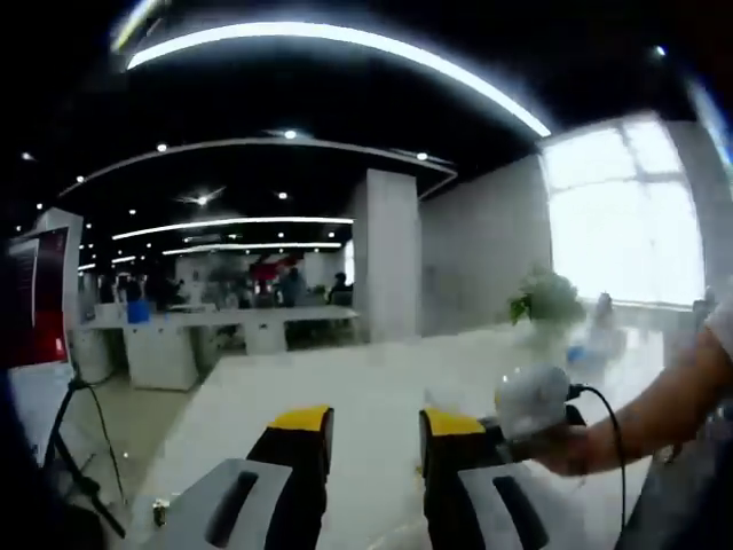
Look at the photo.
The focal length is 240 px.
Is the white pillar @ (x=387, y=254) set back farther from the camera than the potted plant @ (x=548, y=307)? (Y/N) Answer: Y
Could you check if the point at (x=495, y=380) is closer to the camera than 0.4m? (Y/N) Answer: N
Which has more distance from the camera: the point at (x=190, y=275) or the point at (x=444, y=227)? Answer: point at (x=190, y=275)
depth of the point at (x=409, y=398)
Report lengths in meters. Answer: 0.59
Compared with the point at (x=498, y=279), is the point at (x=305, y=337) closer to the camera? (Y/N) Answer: N
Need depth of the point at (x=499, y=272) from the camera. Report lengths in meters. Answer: 2.57
